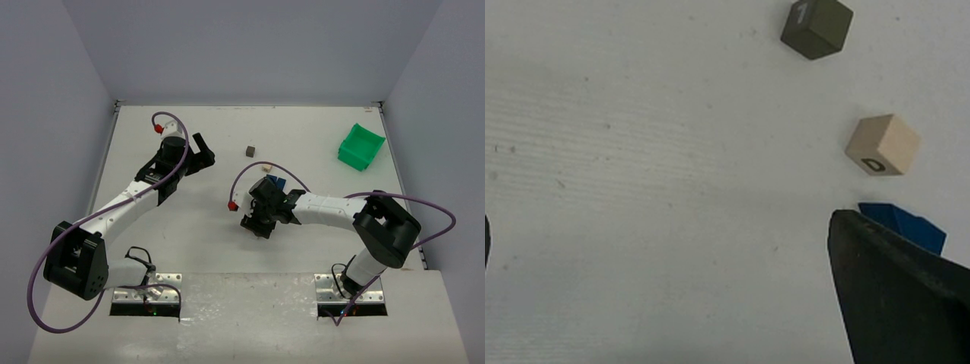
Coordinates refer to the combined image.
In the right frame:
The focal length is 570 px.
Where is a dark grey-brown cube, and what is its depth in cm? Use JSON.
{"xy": [816, 25], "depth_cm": 34.7}
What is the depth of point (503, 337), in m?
0.281
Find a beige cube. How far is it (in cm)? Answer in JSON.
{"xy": [883, 146], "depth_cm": 36.5}
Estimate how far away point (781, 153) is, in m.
0.364
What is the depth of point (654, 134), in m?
0.326
